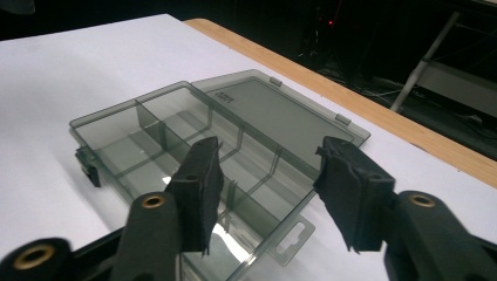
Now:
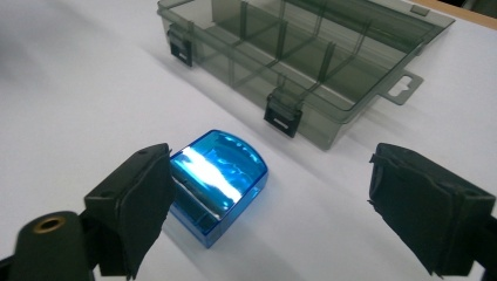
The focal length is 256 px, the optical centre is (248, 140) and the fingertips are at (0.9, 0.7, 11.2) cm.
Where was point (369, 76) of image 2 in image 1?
[283, 201]
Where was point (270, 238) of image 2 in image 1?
out of view
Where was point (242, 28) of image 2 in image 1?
[162, 140]
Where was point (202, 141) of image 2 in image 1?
out of view
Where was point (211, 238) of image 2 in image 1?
out of view
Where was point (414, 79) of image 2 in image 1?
[307, 226]
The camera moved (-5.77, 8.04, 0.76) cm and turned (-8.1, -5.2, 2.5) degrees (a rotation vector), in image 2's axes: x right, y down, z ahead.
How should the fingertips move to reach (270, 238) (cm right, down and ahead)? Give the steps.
Same point in image 1: out of view, so can't triangulate
Depth by eye: about 14.3 cm
Right of the camera = (x - centre x) * depth / focal length = (270 - 248) * 14.3 / 256 = 1.2 cm
Down from the camera = (y - centre y) * depth / focal length = (238 - 140) * 14.3 / 256 = 5.5 cm
Offset = (right, down, depth) - fingertips = (1.2, 5.5, 14.3) - (0.9, 0.7, 11.2) = (0.3, 4.8, 3.1) cm
Between the fingers? no
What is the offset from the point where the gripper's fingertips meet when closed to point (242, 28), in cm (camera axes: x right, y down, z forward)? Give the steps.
Same point in image 1: (162, 140)
Lens distortion: small
With the camera's turn undone = (162, 140) rotated by (8.1, 5.2, -2.5) degrees = (186, 107)
Shift in y = 107 - 28 = 79 px
Pixels from centre = 107 - 140 = -33 px
Depth = (focal length * move down - pixels from centre * move ahead) / shift = (256 * 8.04 - (-33) * 0.76) / 79 = (2058.24 - (-25.08)) / 79 = 2083.32 / 79 = 26.4 cm
Right of the camera = (x - centre x) * depth / focal length = (242 - 248) * 26.4 / 256 = -0.6 cm
Down from the camera = (y - centre y) * depth / focal length = (28 - 140) * 26.4 / 256 = -11.5 cm
Offset = (right, down, depth) - fingertips = (-0.6, -11.5, 26.4) - (0.9, 0.7, 11.2) = (-1.5, -12.2, 15.2) cm
Between the fingers? no
